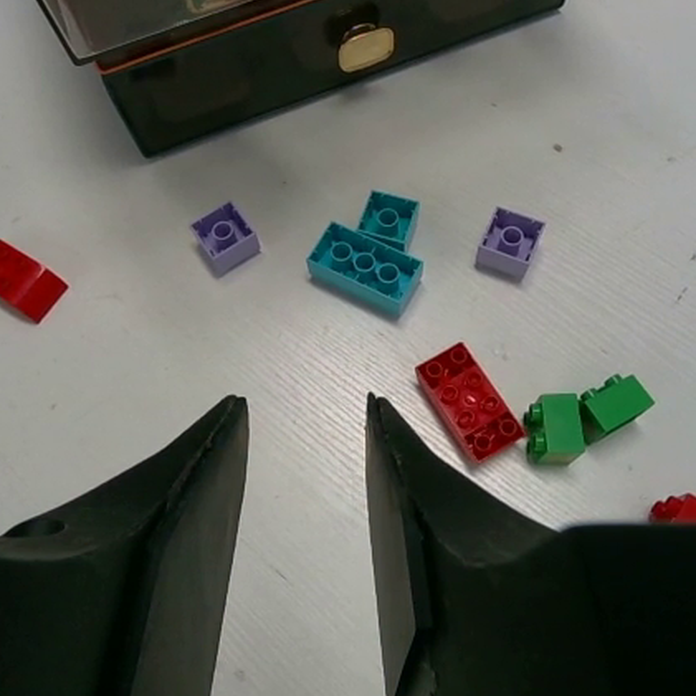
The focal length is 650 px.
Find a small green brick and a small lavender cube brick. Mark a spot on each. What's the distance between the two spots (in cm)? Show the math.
Small green brick: at (551, 420), depth ≈ 33.6 cm
Small lavender cube brick: at (227, 240), depth ≈ 40.5 cm
Offset in the image plane ≈ 20.8 cm
Depth offset = 40.5 - 33.6 = 6.9 cm
Straight-line distance = sqrt(offset in the image plane^2 + depth offset^2) = sqrt(20.8^2 + 6.9^2) = 21.9 cm
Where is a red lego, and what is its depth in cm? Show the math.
Position in the image: (470, 405)
Opposite edges: (436, 357), (500, 450)
Size in the image = sqrt((500 - 436)^2 + (450 - 357)^2) = 113 px
Physical size ≈ 6.2 cm
Depth = focal length * physical size / size in the image = 650 * 6.2 / 113 = 35.7 cm
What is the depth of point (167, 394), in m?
0.391
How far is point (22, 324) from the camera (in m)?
0.417
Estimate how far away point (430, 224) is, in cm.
42.3
